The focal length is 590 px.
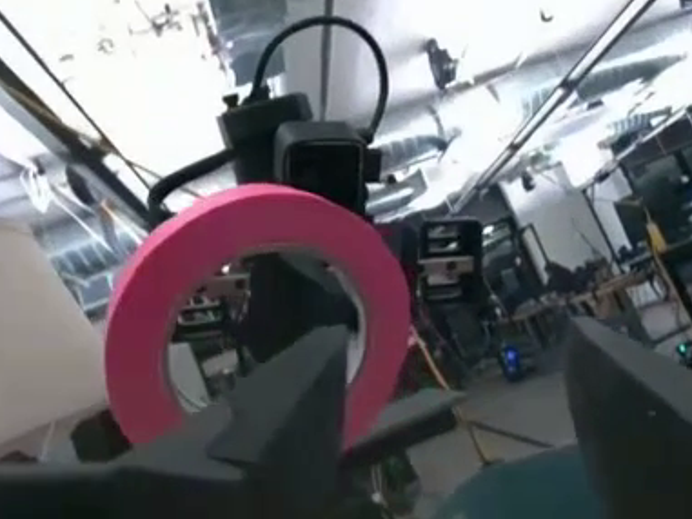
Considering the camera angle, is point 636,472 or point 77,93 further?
point 77,93

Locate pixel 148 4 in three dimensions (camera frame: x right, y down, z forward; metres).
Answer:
(-0.990, -1.293, 3.042)

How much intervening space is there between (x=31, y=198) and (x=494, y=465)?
4.497m

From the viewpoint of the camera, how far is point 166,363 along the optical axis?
22.2cm

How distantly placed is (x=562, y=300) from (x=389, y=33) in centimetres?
307.0

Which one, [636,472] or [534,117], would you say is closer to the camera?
[636,472]

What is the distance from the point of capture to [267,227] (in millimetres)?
222

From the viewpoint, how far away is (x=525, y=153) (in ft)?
18.723

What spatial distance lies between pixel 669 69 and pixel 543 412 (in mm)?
3415

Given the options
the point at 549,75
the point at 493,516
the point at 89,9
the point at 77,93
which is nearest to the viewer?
the point at 493,516

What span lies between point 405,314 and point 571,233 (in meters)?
5.689

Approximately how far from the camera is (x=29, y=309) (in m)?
0.579

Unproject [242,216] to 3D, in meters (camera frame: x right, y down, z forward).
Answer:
(-0.037, -0.016, 0.217)

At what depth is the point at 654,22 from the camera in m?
4.629

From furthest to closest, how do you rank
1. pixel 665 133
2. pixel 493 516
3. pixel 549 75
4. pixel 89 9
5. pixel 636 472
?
pixel 665 133 > pixel 549 75 > pixel 89 9 > pixel 493 516 > pixel 636 472

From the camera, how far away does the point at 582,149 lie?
5.502 meters

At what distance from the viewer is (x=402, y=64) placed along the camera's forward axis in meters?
4.275

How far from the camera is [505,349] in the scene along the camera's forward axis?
569.2cm

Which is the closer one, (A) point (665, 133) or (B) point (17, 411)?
(B) point (17, 411)

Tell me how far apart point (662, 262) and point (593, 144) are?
1846mm

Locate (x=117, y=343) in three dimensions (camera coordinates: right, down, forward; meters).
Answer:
(-0.078, 0.029, 0.211)

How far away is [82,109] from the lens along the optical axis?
3.589m

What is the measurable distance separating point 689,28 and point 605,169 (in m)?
1.422
